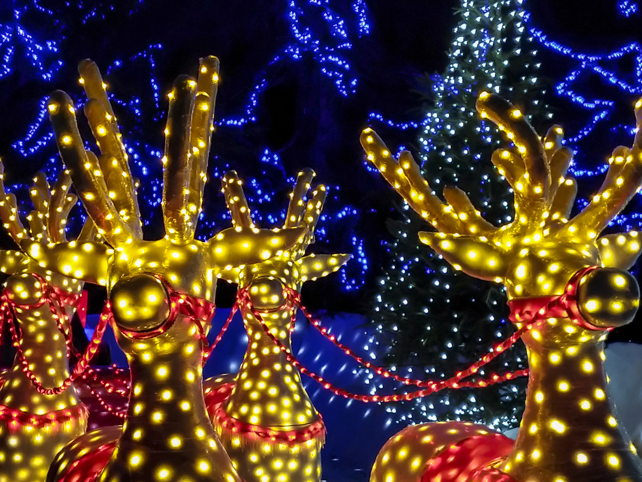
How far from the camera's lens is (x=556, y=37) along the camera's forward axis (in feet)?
18.5

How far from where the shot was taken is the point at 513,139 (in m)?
1.36

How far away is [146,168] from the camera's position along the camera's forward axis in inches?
233

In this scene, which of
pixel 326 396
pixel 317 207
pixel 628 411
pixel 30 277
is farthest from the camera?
pixel 326 396

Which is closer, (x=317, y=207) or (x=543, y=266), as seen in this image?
(x=543, y=266)

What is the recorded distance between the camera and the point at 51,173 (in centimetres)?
596

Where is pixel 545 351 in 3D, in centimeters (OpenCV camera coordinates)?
(46, 23, 125)

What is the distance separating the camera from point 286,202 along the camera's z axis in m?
6.53

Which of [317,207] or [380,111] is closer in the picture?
[317,207]

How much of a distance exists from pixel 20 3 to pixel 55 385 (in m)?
5.03

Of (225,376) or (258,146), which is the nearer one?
(225,376)

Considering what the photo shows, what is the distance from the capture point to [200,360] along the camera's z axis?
1.39 m

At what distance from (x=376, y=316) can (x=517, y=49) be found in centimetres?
207

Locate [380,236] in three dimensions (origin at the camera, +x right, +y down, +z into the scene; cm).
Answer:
(63, -4, 643)

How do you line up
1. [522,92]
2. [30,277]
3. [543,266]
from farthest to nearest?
[522,92]
[30,277]
[543,266]

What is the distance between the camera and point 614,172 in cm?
139

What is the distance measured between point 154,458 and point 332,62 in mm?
5742

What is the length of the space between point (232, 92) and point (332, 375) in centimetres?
306

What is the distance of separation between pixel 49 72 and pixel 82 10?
0.70 meters

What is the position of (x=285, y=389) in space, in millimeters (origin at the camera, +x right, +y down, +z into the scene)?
(-127, 525, 2164)

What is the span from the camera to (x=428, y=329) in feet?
12.8

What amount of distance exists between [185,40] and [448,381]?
220 inches

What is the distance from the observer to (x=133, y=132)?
583 cm
